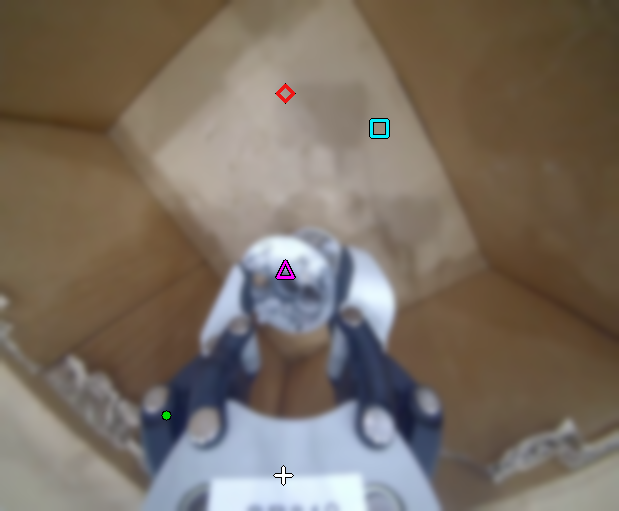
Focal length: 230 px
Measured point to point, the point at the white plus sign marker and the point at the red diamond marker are 215mm apart.
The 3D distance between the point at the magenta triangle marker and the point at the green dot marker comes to 67mm.
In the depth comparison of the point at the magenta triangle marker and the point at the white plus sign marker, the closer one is the point at the white plus sign marker.
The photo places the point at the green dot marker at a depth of 62mm.
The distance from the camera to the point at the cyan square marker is 180mm.
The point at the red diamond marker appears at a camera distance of 178mm.
